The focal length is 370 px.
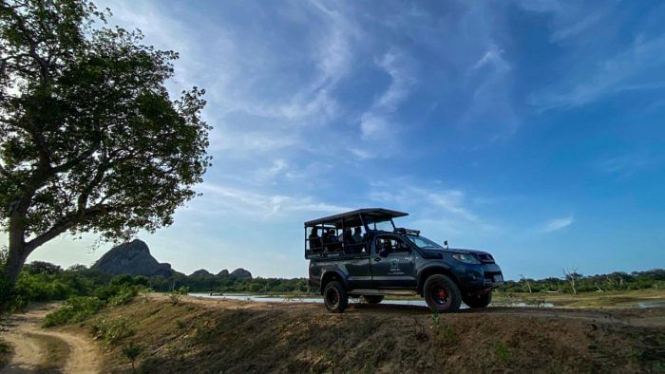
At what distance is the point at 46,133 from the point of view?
1614cm

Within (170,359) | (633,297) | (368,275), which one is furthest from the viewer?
(633,297)

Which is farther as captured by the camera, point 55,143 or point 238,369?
point 55,143

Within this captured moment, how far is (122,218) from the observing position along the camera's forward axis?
2039cm

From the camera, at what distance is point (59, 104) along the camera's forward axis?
15281mm

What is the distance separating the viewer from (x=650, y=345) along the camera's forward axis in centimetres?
633

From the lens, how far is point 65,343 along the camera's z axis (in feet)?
72.5

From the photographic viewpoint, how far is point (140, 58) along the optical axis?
60.1 ft

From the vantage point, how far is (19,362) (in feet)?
57.7

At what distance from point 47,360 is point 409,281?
59.7 ft

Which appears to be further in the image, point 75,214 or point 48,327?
point 48,327

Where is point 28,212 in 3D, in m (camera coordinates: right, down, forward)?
(-14.56, 1.21, 17.80)

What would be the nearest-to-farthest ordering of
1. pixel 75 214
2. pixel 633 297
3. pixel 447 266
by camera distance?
pixel 447 266 → pixel 75 214 → pixel 633 297

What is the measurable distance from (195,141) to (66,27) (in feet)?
24.4

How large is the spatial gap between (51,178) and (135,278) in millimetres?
48346

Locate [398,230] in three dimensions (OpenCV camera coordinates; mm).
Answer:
(2168, 1420, 12188)

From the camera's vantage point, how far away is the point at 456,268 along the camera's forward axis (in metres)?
10.0

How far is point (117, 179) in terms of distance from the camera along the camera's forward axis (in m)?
18.1

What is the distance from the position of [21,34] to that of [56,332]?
21.7m

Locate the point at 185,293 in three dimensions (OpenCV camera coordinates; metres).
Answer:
(-11.31, 8.23, 28.59)

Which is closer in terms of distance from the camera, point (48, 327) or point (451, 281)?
point (451, 281)

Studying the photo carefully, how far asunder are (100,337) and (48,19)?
17.5m

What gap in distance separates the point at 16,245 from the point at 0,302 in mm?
2875
